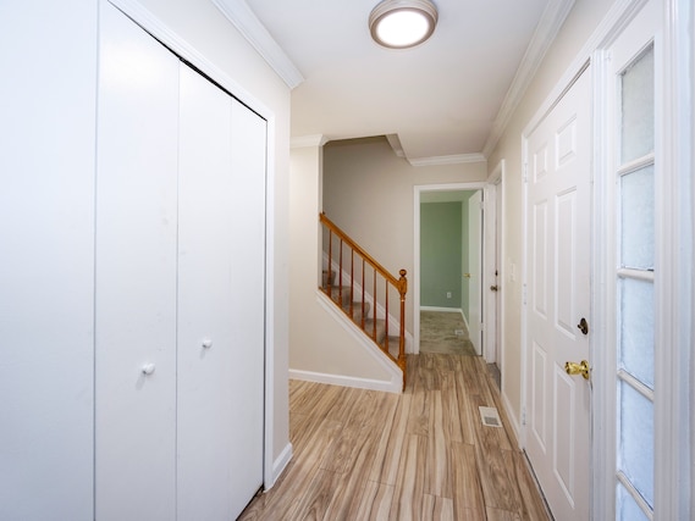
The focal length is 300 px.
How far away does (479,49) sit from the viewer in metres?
1.67

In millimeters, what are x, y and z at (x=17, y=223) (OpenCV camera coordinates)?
(-721, -80, 652)

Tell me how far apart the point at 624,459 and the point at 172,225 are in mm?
1679

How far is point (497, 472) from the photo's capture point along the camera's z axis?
1776 millimetres

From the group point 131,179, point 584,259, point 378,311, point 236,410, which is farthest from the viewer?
point 378,311

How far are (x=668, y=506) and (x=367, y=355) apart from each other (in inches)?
88.5

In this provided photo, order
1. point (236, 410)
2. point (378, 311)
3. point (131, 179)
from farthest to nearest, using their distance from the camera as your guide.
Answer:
1. point (378, 311)
2. point (236, 410)
3. point (131, 179)

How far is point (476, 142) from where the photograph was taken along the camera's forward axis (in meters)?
3.14

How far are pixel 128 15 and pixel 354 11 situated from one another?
0.94 m

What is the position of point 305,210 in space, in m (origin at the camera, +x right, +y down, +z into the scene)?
(-0.41, -0.49, 2.98)

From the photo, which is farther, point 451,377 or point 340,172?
point 340,172

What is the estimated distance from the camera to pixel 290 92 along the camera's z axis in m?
1.96

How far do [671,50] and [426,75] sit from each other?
140cm

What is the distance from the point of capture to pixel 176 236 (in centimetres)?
106

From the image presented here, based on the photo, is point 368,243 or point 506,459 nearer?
point 506,459

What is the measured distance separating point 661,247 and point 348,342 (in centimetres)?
243

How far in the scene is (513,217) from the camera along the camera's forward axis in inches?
90.2

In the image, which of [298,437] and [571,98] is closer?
[571,98]

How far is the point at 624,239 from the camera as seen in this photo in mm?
1005

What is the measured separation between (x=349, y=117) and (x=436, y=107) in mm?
686

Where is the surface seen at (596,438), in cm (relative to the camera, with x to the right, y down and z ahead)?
(87, 62, 108)

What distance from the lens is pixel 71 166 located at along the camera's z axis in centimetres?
75

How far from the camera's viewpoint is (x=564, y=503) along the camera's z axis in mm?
1338
